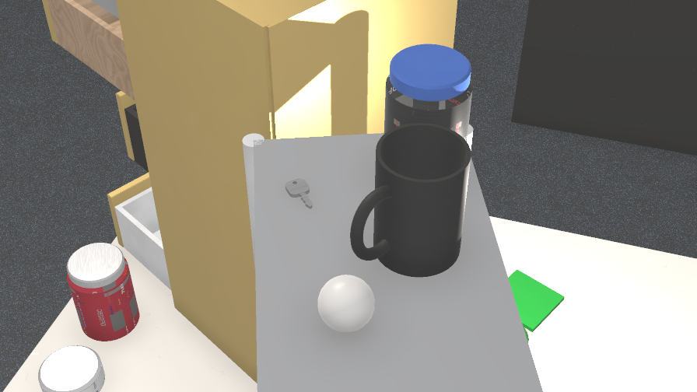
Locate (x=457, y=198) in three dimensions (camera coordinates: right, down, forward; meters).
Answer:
(0.083, 0.002, 0.675)

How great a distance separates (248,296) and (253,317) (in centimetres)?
3.5

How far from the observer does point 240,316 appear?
117.2 cm

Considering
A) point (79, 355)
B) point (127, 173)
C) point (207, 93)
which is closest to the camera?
point (207, 93)

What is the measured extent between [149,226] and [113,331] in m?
0.216

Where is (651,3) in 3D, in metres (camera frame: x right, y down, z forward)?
(0.872, -0.554, 2.565)

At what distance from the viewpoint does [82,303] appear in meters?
1.243

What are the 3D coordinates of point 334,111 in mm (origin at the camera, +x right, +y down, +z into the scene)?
(-15, -89, 939)

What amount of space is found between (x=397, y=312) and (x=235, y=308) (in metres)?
0.522

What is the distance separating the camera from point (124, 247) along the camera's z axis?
143.3 cm

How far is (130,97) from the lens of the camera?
1165mm

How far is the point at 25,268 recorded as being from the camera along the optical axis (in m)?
2.468

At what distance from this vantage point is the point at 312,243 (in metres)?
0.745

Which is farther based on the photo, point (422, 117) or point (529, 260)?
point (529, 260)

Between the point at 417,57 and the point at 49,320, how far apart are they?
1847mm

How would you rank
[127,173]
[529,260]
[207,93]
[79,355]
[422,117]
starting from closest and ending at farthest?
[422,117] → [207,93] → [79,355] → [529,260] → [127,173]

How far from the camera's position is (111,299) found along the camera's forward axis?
1242 mm

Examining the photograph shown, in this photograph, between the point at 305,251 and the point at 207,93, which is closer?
the point at 305,251

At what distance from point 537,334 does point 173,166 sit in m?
0.587

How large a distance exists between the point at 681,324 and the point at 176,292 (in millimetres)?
747

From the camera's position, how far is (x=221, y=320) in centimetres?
122.9

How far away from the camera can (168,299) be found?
4.464 ft
